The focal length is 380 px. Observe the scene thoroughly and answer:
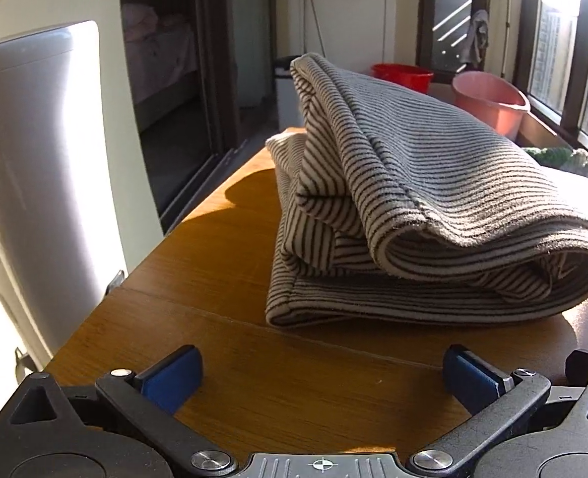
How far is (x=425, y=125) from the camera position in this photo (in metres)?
0.195

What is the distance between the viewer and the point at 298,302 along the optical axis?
157mm

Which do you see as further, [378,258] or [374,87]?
[374,87]

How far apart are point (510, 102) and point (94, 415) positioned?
2.172m

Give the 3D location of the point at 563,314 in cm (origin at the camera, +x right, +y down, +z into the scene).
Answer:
(14.4, 3.9, 16.1)

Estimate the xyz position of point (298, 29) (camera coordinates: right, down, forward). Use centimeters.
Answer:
(0.4, -122.9, 196.8)

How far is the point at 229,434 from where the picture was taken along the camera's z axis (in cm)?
12.4

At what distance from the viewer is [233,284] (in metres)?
0.193

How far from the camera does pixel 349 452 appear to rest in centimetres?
11.7

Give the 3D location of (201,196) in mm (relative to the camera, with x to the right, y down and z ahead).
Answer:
(-323, -149, 1288)

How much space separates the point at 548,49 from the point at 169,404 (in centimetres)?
238.3

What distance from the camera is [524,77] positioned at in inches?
73.49

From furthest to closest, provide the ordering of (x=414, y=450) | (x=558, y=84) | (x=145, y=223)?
(x=558, y=84) > (x=145, y=223) > (x=414, y=450)

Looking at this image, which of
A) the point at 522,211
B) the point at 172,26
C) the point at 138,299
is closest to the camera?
the point at 522,211

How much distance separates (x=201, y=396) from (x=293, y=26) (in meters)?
2.260

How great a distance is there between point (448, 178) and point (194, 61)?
249.1 cm

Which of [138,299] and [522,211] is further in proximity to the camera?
[138,299]

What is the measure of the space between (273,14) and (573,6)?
1710 millimetres

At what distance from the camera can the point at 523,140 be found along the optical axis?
1.740 metres

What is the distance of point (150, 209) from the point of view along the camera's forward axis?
2.537 ft

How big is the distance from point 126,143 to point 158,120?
1524mm

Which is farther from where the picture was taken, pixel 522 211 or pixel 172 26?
pixel 172 26

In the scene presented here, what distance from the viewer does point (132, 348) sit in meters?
0.158
